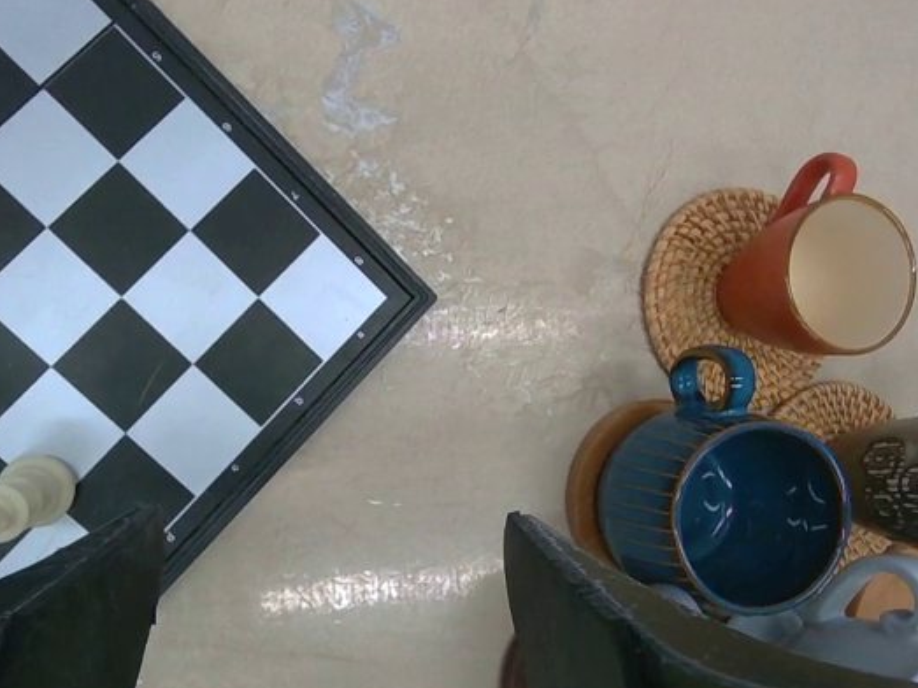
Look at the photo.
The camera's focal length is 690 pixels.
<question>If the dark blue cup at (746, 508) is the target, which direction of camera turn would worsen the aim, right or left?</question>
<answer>Left</answer>
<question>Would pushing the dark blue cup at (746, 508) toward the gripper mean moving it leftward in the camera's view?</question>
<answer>Yes</answer>
